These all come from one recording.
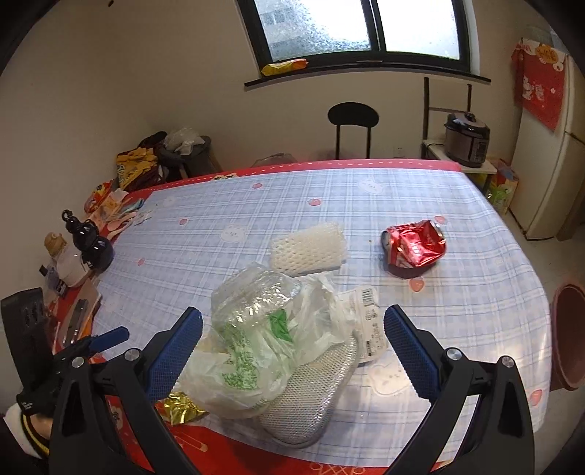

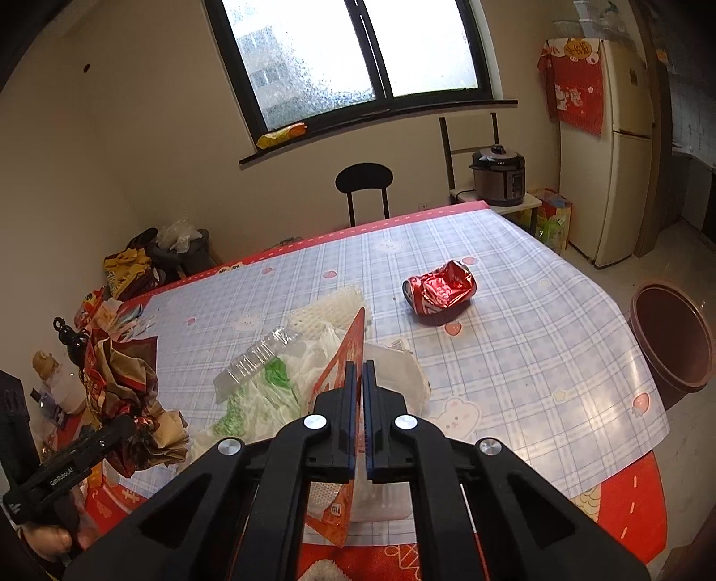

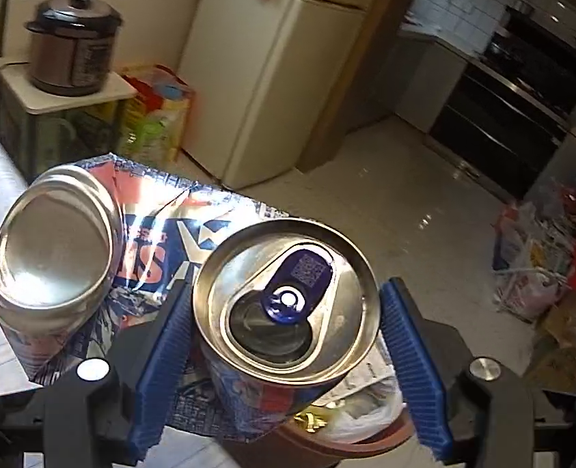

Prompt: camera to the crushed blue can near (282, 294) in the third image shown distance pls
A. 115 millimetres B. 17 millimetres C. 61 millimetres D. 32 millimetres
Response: A.

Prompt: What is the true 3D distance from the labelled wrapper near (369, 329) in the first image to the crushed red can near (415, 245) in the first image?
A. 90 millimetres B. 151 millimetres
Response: B.

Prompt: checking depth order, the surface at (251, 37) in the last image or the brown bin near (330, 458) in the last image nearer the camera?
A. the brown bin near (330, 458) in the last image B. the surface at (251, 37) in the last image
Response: A.

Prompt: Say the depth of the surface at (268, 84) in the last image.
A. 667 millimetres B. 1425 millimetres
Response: B.

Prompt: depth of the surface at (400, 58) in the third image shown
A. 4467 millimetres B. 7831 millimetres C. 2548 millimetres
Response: C.

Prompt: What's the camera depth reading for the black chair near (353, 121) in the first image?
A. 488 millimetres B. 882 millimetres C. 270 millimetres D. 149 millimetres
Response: B.

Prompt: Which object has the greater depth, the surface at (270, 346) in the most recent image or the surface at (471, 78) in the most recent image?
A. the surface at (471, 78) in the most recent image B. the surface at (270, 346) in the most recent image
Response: A.

